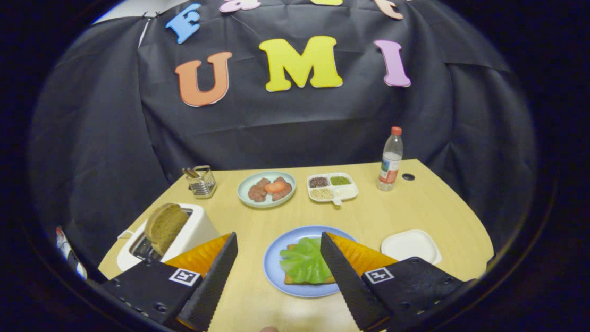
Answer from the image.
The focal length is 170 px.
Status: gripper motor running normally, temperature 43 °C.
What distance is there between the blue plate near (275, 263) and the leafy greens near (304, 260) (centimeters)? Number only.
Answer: 6
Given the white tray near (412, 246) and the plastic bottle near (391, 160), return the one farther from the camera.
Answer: plastic bottle
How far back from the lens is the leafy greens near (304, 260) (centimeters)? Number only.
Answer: 29
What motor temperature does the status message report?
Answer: 43 °C
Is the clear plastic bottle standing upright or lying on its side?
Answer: Standing upright
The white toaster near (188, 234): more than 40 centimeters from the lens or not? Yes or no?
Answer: No.
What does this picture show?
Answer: A two-jawed gripper reaches over a wooden table set with food on plates, a toaster and a bottle, with colourful letters hanging on a dark curtain behind.
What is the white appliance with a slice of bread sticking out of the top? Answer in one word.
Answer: Toaster
